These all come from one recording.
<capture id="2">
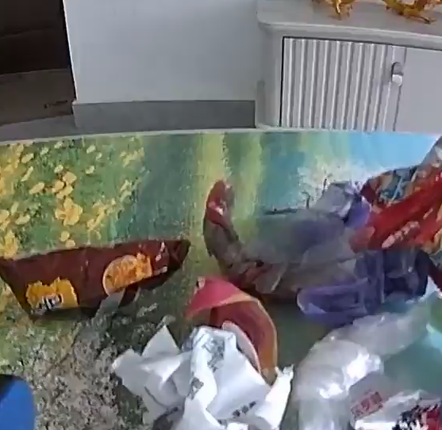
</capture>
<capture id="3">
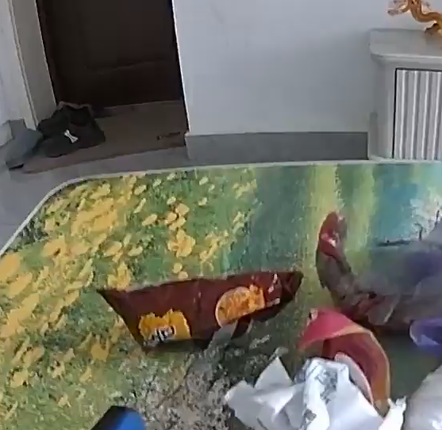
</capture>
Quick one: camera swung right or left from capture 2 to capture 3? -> Left.
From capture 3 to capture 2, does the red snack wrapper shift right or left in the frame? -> Left.
